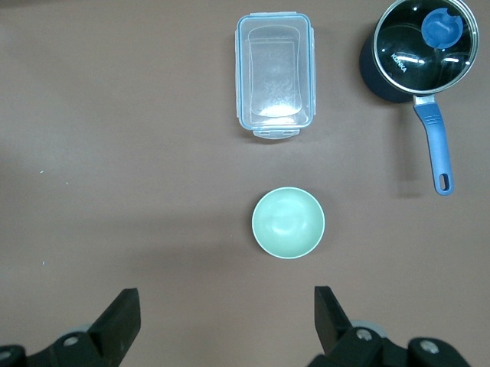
Q: What distance along the pointing axis separates the jaws from the green bowl at x=288, y=218 (mm)?
A: 415
Q: How far left or right of the fingertips is the green bowl at x=288, y=218 (mm)?
A: 96 to the right
